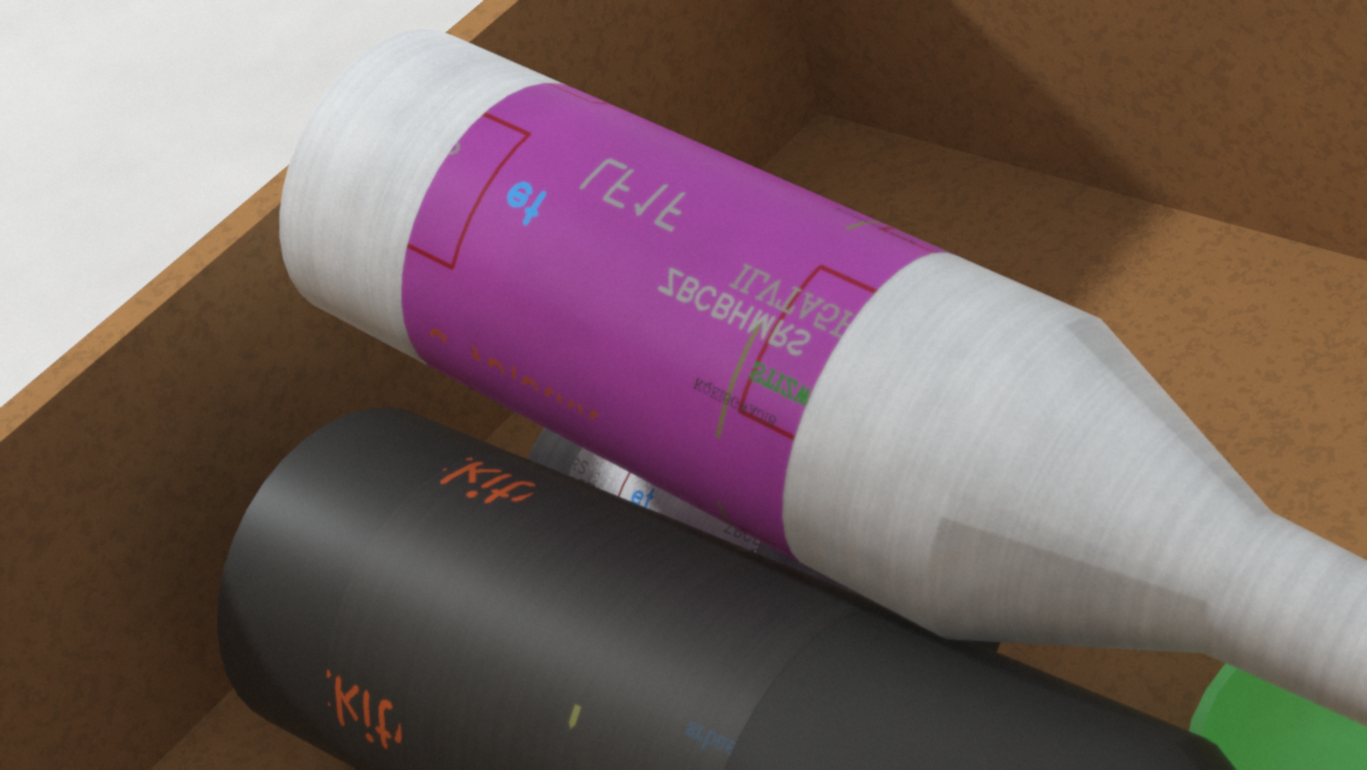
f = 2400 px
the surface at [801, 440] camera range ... 49.9 centimetres
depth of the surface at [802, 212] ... 52.6 centimetres
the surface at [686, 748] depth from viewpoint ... 50.6 centimetres
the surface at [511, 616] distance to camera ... 54.0 centimetres
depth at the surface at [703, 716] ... 50.6 centimetres
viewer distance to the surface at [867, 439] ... 49.1 centimetres
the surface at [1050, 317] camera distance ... 49.8 centimetres
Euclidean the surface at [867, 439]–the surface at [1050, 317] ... 4.6 centimetres
